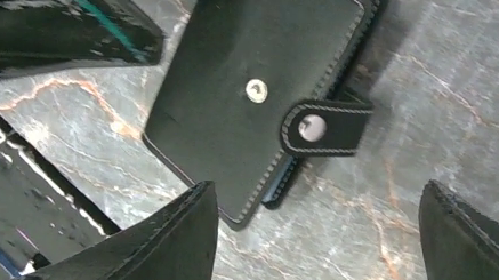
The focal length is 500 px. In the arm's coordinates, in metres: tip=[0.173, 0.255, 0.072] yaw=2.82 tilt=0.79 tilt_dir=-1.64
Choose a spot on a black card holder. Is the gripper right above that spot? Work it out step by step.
Black card holder: at (256, 109)
Spot straight below the gripper: (350, 160)
Gap right in the image ≈ -0.035 m
Gap up in the image ≈ 0.021 m
Image right, in the arm's axes = (cos(yaw), sin(yaw)) = (cos(2.82), sin(2.82)) = (-0.949, 0.316)
Image up, in the arm's axes = (-sin(yaw), cos(yaw)) = (-0.316, -0.949)
Move = gap right × image right + gap up × image up = -0.035 × (-0.949, 0.316) + 0.021 × (-0.316, -0.949) = (0.027, -0.031) m
New position = tip + move = (0.173, 0.255) + (0.027, -0.031) = (0.200, 0.224) m
Distance to move = √(0.027² + (-0.031)²) = 0.041 m
Lined up (within 0.02 m)? 0.041 ≥ 0.02, so no
